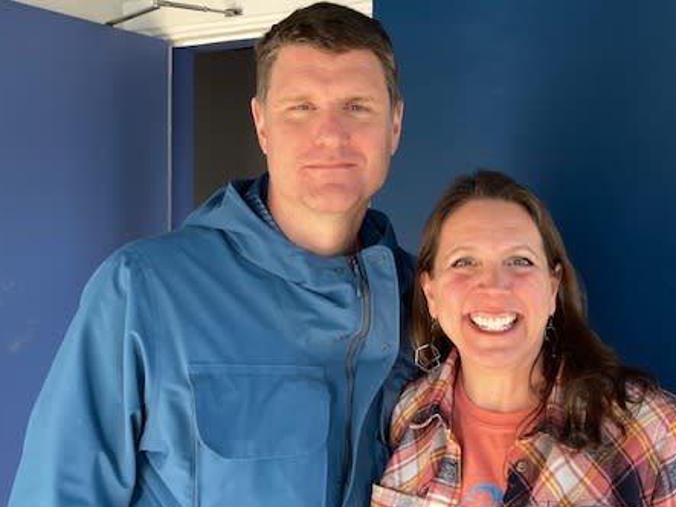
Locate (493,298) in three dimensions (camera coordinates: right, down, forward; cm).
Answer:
(23, 7, 117)

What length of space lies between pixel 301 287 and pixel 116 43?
1.47 meters

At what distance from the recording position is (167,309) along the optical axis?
1115 mm

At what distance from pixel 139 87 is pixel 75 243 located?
20.1 inches

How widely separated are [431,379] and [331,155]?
0.40 m

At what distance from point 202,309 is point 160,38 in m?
1.59

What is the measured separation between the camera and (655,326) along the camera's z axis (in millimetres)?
1345

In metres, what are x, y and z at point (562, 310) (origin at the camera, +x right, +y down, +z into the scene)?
(0.37, 0.09, 1.28)

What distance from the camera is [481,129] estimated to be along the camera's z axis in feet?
5.05

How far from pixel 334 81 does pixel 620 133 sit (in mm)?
534

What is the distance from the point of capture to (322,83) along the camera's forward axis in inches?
47.8

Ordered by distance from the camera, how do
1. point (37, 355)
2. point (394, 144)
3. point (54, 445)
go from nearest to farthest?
point (54, 445)
point (394, 144)
point (37, 355)

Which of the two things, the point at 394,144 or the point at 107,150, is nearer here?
the point at 394,144

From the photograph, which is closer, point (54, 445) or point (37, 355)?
point (54, 445)

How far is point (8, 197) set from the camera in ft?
6.88

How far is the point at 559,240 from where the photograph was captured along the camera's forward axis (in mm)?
1270

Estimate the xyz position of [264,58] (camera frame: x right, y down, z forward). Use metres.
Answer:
(-0.12, -0.31, 1.28)

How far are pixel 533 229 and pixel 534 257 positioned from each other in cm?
5

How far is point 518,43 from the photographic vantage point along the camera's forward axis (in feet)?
4.87

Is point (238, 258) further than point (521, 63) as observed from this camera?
No

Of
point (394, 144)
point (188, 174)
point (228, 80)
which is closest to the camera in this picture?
point (394, 144)

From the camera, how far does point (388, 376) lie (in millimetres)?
1249

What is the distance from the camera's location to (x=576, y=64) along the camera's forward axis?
4.66 ft
